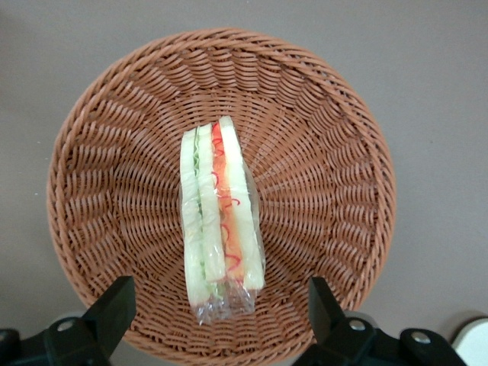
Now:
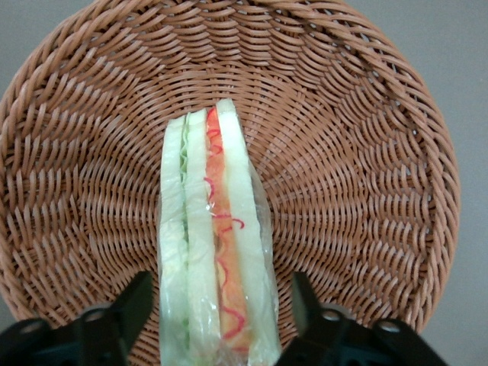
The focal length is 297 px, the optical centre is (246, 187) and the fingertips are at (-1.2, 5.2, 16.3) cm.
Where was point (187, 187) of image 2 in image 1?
[200, 179]
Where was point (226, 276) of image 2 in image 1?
[228, 234]
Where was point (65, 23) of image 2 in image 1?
[113, 65]
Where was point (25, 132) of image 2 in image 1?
[80, 142]
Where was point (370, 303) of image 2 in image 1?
[337, 269]
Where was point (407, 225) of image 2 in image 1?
[362, 207]
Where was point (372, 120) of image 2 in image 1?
[333, 130]
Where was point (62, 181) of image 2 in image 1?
[102, 178]
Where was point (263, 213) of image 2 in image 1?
[253, 195]
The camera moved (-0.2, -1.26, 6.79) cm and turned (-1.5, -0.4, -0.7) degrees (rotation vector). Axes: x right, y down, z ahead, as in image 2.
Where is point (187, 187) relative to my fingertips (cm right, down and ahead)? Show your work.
In image 1: (200, 179)
Lens distortion: small, but there's too little parallax to triangulate reliably
Depth ~ 15.1 cm
Right of the camera = (x - centre x) * depth / focal length = (187 - 246) * 15.1 / 297 = -3.0 cm
Down from the camera = (y - centre y) * depth / focal length = (187 - 187) * 15.1 / 297 = 0.0 cm
Offset = (right, down, depth) - fingertips = (-3.0, 0.0, 15.1) - (-1.2, 5.2, 16.3) = (-1.8, -5.2, -1.2) cm
Would closing now pinch that exact spot? no
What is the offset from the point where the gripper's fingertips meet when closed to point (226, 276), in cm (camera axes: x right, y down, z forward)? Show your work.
In image 1: (228, 234)
Lens distortion: small
Without the rotation = (228, 234) rotated by (1.5, 0.4, 0.7) degrees = (230, 226)
Shift in y = 226 - 276 = -50 px
Pixels from centre = 226 - 187 = 39 px
Depth = (focal length * move down - pixels from centre * move ahead) / shift = (297 * (-1.26) - 39 * 6.79) / (-50) = (-374.22 - 264.81) / (-50) = -639.03 / (-50) = 12.8 cm
Right of the camera = (x - centre x) * depth / focal length = (226 - 246) * 12.8 / 297 = -0.9 cm
Down from the camera = (y - centre y) * depth / focal length = (276 - 187) * 12.8 / 297 = 3.8 cm
Offset = (right, down, depth) - fingertips = (-0.9, 3.8, 12.8) - (-1.2, 5.2, 16.3) = (0.3, -1.4, -3.5) cm
Would closing now pinch that exact spot? no
